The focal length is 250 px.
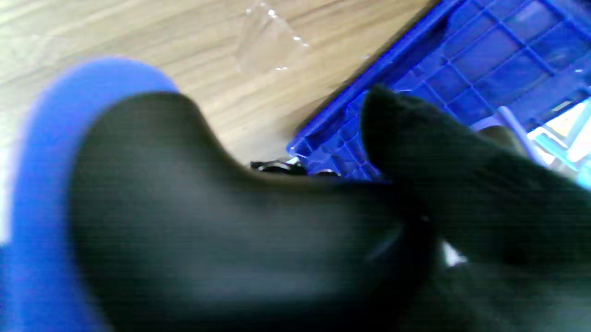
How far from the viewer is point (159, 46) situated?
150 mm

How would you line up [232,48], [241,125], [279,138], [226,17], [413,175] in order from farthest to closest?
[279,138] > [241,125] > [232,48] > [226,17] > [413,175]

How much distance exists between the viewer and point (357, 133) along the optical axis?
251 mm

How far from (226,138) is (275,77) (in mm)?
88

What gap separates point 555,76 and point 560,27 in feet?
0.115

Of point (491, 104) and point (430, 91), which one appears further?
point (430, 91)

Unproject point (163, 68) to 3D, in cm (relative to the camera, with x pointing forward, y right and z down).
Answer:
(16.3, -8.9, -6.2)

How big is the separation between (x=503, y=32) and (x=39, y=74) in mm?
305

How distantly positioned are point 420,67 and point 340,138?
0.319ft

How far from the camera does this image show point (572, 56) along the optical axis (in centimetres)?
17.0

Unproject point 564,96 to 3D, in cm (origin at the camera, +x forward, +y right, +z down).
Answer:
(17.3, 18.6, -4.7)

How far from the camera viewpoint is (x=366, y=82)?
0.262 meters

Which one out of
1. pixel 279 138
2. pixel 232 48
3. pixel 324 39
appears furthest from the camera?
pixel 279 138

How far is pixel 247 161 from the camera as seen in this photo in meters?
0.345

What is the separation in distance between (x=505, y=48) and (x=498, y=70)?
16mm

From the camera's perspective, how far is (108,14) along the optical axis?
0.405ft

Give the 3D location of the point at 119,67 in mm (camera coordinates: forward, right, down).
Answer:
(148, -107, -57)

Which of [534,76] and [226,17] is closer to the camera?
[226,17]

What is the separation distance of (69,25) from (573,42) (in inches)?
12.03

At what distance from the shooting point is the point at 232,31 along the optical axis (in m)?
0.164

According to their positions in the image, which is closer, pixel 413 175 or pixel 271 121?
pixel 413 175

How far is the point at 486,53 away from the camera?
7.73 inches

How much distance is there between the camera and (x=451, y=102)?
210 millimetres
